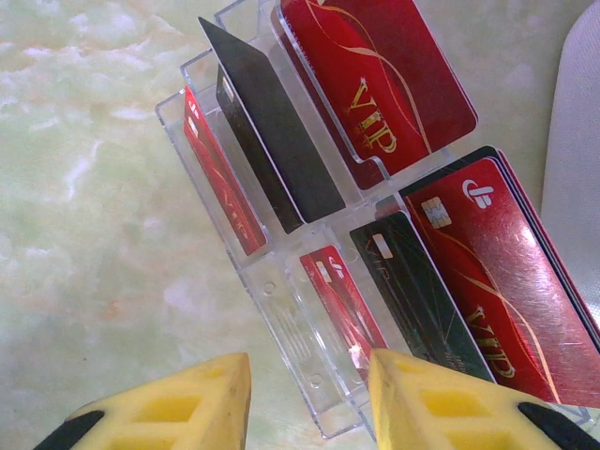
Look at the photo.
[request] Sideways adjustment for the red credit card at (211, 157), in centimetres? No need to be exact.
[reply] 5 cm to the left
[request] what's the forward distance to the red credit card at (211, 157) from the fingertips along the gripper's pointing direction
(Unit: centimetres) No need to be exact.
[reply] approximately 12 cm
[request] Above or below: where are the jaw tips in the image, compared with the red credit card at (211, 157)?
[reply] below
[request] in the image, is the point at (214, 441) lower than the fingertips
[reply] yes
